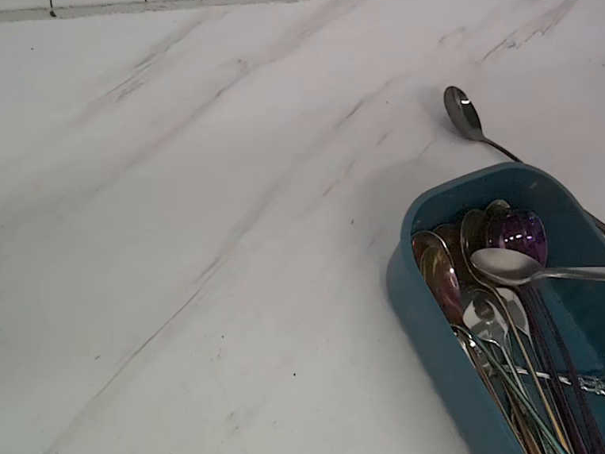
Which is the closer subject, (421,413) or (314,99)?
(421,413)

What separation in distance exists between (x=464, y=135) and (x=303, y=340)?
249 mm

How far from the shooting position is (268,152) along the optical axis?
1.400 ft

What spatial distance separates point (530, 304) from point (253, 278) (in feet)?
0.689

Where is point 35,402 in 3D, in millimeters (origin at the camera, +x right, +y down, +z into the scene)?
(-147, 91, 305)

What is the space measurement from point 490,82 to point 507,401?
31.5 centimetres

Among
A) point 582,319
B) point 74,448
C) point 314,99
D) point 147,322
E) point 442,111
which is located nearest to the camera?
point 74,448

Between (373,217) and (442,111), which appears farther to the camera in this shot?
(442,111)

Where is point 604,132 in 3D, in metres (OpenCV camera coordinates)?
(0.325, -0.094, 0.557)

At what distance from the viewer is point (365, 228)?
417 mm

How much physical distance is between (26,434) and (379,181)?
0.294m

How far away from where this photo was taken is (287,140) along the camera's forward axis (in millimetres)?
437

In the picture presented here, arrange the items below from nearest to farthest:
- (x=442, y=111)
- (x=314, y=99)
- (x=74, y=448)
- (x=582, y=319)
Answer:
1. (x=74, y=448)
2. (x=582, y=319)
3. (x=314, y=99)
4. (x=442, y=111)

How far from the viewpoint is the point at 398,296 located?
37.2 cm

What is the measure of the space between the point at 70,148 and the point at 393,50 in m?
0.312

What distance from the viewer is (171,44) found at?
45.3cm

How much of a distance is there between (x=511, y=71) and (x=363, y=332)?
0.346 metres

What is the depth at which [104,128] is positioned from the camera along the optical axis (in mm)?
398

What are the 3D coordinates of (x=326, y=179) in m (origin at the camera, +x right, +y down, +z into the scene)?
(0.021, -0.035, 0.429)

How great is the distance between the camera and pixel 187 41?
0.459 m

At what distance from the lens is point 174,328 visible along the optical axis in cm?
34.3

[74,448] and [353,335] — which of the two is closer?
[74,448]

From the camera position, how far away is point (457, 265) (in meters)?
0.393
